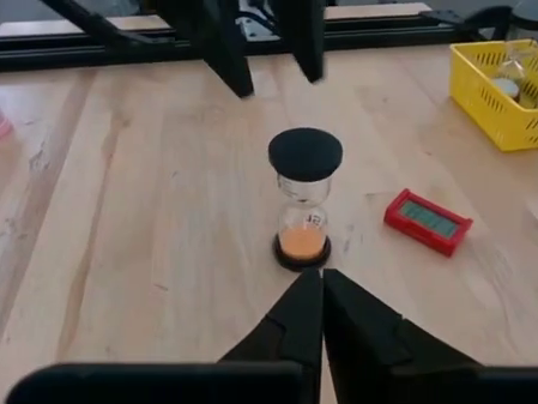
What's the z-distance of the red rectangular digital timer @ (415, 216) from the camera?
Approx. 0.325m.
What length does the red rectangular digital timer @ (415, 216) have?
Approx. 0.062m.
